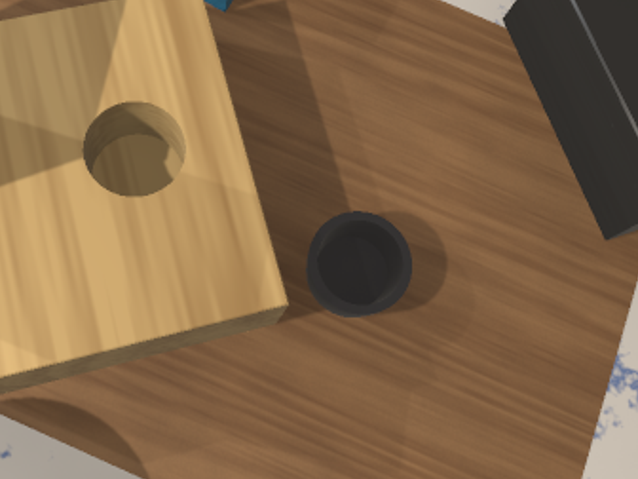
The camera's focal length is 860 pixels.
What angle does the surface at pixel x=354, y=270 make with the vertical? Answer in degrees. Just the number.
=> 90
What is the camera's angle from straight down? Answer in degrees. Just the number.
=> 17
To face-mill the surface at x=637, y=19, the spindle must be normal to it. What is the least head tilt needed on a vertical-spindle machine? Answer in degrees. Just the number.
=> 0
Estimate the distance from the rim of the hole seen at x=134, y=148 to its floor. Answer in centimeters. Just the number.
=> 3
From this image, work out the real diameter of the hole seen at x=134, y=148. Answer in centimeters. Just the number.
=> 3
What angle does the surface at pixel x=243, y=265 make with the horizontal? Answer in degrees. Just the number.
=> 0
